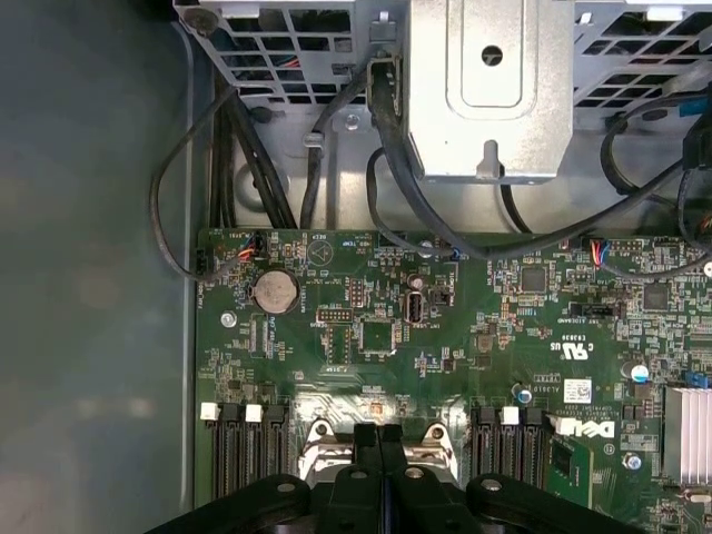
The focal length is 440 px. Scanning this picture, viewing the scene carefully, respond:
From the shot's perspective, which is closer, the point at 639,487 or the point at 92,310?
the point at 92,310

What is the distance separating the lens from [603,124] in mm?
225

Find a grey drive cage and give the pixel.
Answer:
(490, 90)

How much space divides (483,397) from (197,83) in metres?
0.203

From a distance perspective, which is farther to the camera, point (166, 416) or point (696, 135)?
point (166, 416)

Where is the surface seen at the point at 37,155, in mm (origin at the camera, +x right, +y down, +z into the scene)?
(-82, -30, 114)

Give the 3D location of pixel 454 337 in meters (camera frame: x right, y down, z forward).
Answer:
(0.048, 0.031, 0.211)

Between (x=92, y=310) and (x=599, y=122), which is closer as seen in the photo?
(x=92, y=310)

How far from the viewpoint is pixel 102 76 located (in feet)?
0.462

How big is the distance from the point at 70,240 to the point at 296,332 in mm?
109

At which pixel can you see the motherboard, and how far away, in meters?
(445, 335), 0.211 meters

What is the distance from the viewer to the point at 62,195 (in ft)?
0.408

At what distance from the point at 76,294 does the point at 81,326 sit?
0.035ft

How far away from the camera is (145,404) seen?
17.4 centimetres

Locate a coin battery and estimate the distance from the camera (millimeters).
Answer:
[275, 292], 208 millimeters

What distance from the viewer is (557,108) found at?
128 mm

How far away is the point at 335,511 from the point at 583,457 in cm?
13.5

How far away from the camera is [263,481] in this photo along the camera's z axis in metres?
0.111

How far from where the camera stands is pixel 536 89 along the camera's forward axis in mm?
128

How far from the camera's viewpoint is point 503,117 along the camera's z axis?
0.129 m
